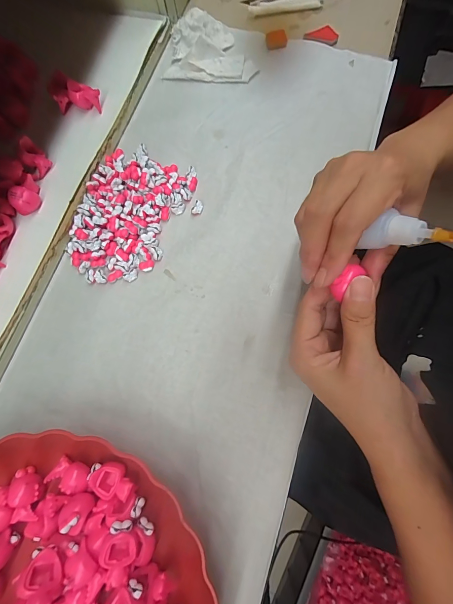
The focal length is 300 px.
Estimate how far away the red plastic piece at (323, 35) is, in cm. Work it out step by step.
Edges: (304, 34), (337, 42)
Physical size ≈ 3.9 cm
Size in pixels = √((337 - 304)² + (42 - 34)²) = 34 px
Depth = focal length · physical size / size in pixels = 300 · 3.9 / 34 = 34.4 cm
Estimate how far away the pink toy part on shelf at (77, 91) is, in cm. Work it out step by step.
Edges: (48, 87), (101, 111)
Physical size ≈ 6.2 cm
Size in pixels = √((101 - 48)² + (111 - 87)²) = 58 px
Depth = focal length · physical size / size in pixels = 300 · 6.2 / 58 = 32.1 cm
